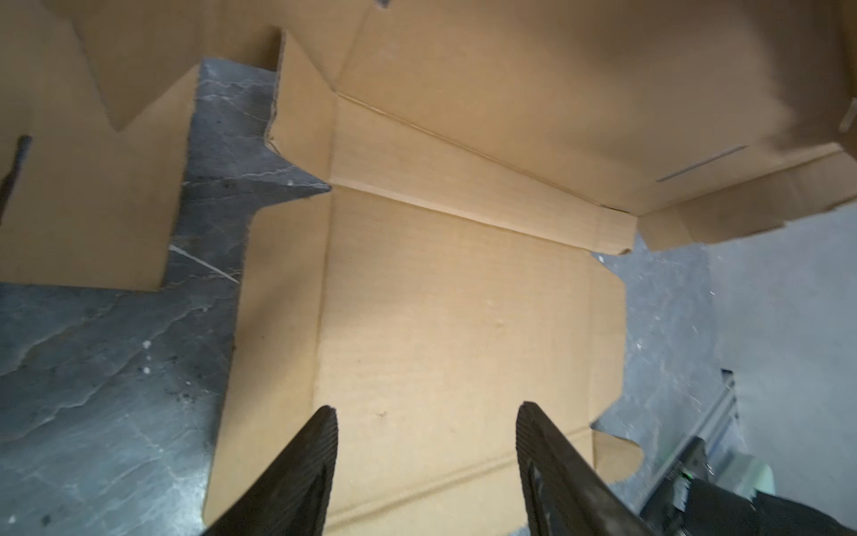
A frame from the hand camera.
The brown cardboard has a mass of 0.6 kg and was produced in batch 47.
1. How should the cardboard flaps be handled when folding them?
Fold gently along the creases.
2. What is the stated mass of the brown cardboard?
0.6 kg
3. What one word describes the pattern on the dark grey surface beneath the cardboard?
Veined
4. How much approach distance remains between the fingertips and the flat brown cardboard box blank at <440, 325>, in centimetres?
9.7 centimetres
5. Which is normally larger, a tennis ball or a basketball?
A basketball
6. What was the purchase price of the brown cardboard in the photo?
The photo cannot show that.
